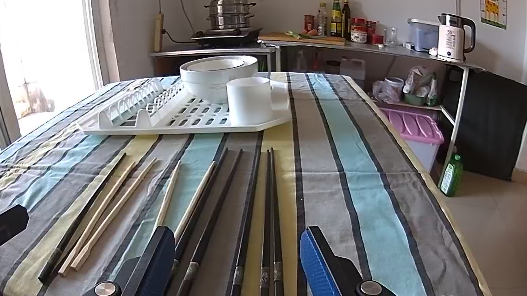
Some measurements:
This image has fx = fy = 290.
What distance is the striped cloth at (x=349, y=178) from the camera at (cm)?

It's 30.7 cm away.

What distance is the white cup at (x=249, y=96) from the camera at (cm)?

It's 40.7 cm away.

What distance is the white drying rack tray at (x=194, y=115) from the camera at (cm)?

It's 49.2 cm away.

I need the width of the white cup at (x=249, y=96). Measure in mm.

64 mm, roughly.

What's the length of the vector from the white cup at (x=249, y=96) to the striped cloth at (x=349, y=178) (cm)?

Approximately 18.6 cm.

